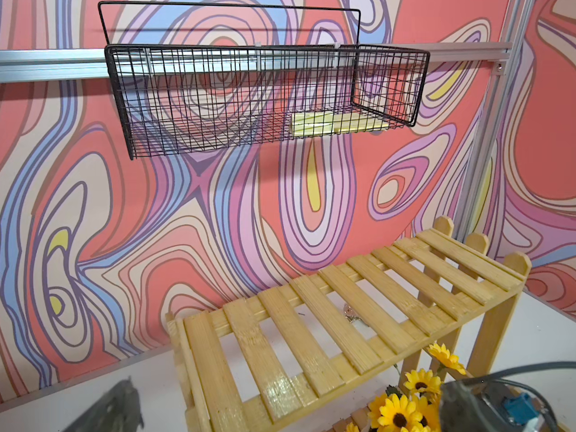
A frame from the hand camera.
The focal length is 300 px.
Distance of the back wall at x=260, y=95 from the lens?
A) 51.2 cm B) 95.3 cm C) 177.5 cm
A
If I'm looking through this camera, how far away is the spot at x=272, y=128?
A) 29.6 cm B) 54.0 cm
B
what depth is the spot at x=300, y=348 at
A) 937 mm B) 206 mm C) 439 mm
B
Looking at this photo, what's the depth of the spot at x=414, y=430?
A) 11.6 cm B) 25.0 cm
B
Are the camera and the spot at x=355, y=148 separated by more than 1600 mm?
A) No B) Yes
A
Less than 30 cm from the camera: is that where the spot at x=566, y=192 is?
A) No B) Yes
A
